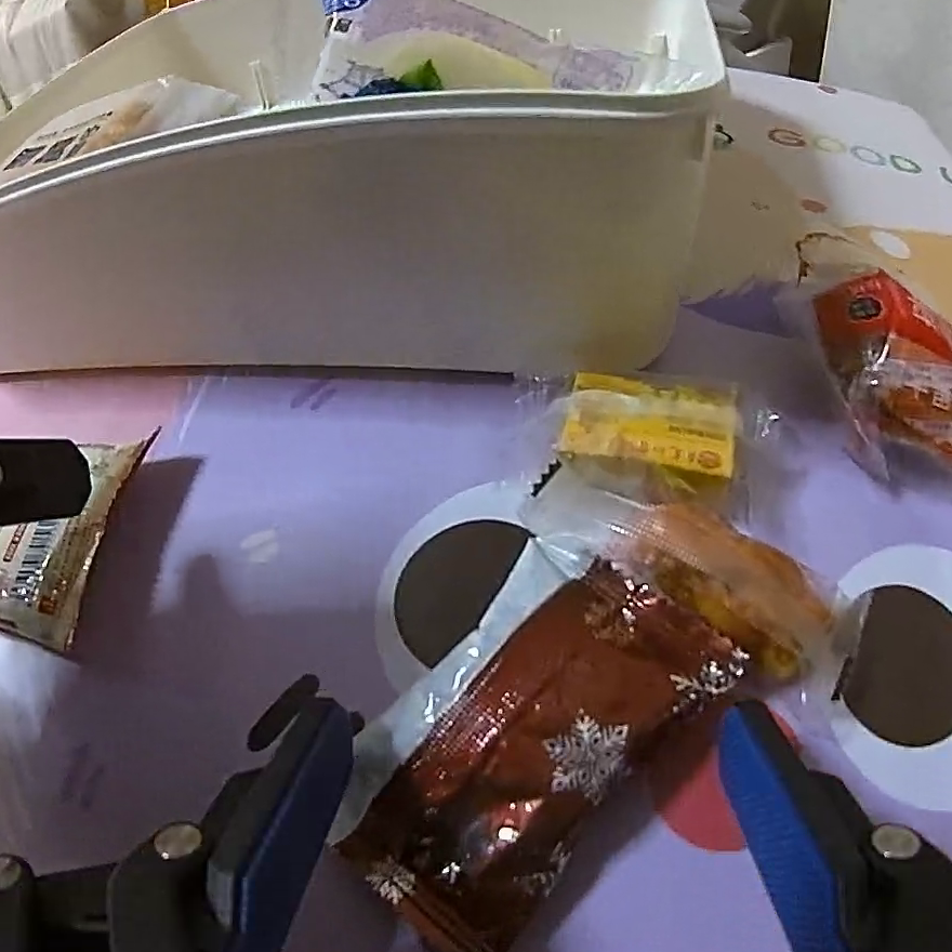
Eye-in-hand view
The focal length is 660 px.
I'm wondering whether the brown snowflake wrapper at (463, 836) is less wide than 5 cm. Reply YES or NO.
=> YES
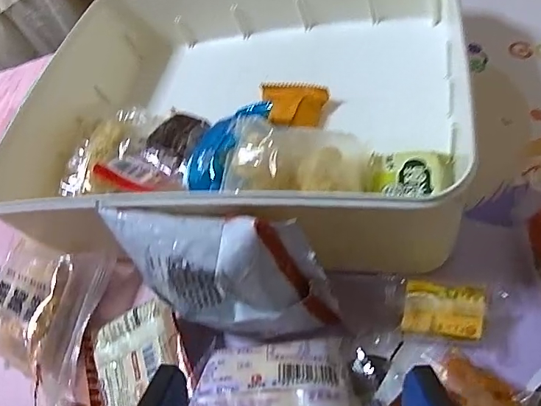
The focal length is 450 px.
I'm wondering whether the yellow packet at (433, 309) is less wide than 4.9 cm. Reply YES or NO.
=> YES
